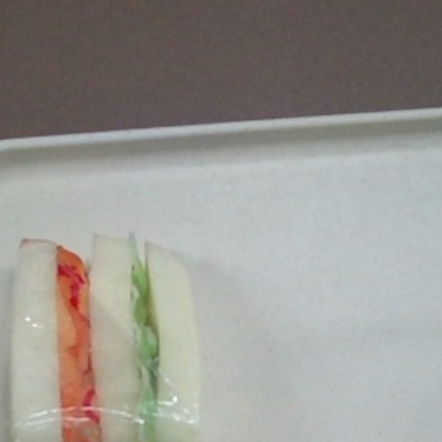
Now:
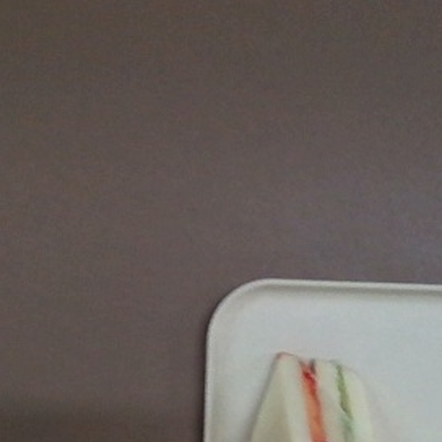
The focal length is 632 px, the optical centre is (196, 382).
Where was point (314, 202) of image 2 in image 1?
[73, 7]
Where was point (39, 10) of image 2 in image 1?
out of view
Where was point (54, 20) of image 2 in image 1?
out of view
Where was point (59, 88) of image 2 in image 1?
out of view
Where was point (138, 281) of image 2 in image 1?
out of view
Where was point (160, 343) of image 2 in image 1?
out of view
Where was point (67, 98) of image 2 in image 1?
out of view
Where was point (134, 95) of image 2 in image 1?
out of view
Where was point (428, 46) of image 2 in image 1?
out of view
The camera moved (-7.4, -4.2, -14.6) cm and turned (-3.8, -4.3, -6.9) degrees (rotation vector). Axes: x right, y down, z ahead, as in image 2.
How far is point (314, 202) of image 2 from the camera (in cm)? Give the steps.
Match in image 1: (73, 7)
Lens distortion: small
Corrected for the turn = (73, 7) rotated by (3.8, 4.3, 6.9) degrees = (167, -58)
Parallax in y = -58 - 202 = -260 px
Pixels from centre = -58 - 382 = -440 px
Depth = (focal length × move down - pixels from centre × move ahead) / parallax = (632 × (-4.2) - (-440) × (-14.6)) / (-260) = (-2654.4 - 6424) / (-260) = -9078.4 / (-260) = 34.9 cm
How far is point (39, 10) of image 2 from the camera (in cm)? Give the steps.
Match in image 1: out of view, so can't triangulate
Estimated depth ≈ 34.1 cm
